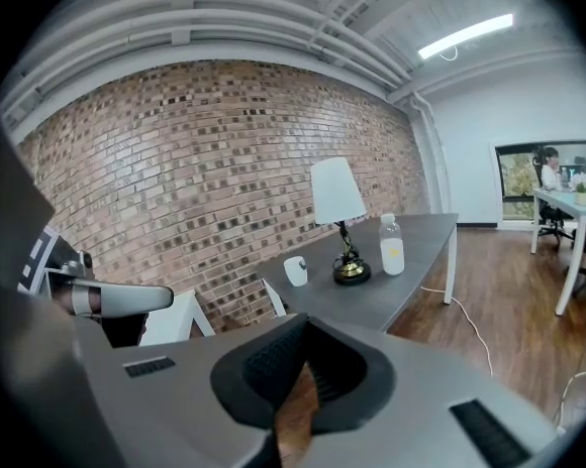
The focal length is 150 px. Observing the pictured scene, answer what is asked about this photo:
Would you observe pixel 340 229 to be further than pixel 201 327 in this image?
No

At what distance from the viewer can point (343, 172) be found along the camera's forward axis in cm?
38.7

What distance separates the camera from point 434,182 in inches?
79.76

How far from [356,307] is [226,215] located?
0.816 m

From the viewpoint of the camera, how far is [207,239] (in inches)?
32.36

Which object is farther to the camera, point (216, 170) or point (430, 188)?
point (430, 188)

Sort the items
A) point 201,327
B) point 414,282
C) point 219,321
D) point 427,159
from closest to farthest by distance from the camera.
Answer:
point 414,282
point 201,327
point 219,321
point 427,159

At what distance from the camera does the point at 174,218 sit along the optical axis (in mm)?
738

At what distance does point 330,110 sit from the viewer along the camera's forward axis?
1185mm

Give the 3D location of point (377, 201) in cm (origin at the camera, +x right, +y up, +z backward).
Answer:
(89.5, 35.6, -146.7)

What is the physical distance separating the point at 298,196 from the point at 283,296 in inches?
29.40

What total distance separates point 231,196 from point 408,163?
2497 mm

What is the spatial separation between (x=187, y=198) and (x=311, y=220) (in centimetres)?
82.1

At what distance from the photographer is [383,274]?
429 millimetres

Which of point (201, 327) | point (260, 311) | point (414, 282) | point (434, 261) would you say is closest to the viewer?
point (414, 282)

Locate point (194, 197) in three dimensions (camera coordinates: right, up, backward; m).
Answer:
(-0.562, 0.210, -0.783)

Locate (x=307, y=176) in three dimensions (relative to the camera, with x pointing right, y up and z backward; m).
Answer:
(0.106, 0.435, -1.093)

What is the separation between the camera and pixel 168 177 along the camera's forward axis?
0.709m

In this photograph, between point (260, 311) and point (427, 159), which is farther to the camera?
point (427, 159)

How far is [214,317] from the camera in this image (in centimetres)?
82.9

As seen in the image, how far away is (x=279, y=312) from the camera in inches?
37.67

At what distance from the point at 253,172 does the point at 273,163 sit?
15.7cm

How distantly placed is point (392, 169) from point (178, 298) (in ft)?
7.875
